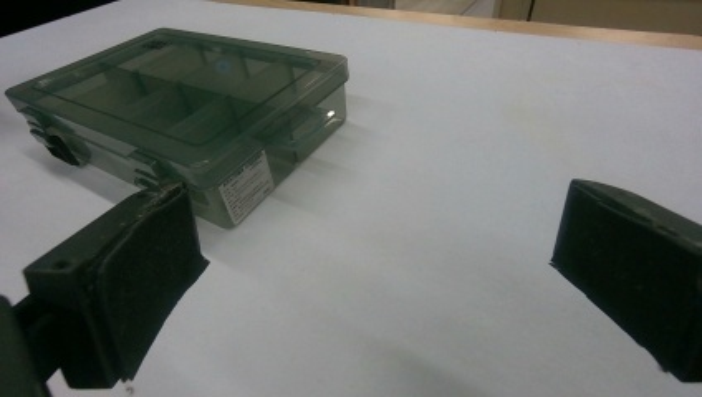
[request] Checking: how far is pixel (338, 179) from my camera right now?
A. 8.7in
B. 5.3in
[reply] A
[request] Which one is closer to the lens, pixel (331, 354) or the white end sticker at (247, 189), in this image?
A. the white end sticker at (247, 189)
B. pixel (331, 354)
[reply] B
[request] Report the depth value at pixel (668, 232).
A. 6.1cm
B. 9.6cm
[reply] A
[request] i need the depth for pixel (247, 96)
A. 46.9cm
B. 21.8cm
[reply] B
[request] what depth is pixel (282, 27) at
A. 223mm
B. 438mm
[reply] B
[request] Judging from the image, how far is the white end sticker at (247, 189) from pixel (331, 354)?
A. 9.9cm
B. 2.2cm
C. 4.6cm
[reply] A
